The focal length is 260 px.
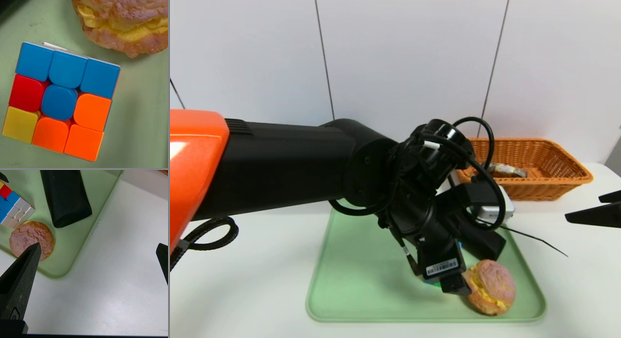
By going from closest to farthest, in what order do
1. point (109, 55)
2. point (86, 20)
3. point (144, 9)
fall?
point (144, 9) < point (86, 20) < point (109, 55)

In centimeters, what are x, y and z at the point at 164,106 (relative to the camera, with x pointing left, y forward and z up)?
(-5.9, 19.1, -1.7)

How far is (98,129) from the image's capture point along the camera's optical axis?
0.459 ft

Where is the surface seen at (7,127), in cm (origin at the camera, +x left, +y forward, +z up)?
(4.4, 14.3, -2.5)

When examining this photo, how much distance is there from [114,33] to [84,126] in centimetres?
5.7

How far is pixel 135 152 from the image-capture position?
0.647ft

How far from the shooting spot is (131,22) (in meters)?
0.136

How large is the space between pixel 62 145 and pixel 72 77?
0.126 ft

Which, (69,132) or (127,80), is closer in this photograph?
(69,132)

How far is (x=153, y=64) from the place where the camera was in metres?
0.188

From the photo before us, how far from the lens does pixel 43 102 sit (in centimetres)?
14.1

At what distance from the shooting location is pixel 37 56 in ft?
0.453

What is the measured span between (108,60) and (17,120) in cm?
8.3

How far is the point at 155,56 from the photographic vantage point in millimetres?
188

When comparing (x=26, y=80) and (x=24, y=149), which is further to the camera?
(x=24, y=149)

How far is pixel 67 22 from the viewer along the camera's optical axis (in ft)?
0.622

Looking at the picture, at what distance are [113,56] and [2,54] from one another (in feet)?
0.280

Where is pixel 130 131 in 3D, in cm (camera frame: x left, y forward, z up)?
(-3.5, 19.5, -3.6)

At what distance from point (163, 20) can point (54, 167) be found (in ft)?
0.447

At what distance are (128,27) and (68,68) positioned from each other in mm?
41

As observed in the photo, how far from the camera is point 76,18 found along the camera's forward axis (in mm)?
189

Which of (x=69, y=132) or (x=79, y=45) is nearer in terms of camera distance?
(x=69, y=132)

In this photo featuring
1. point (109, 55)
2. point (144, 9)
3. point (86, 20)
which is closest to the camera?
point (144, 9)
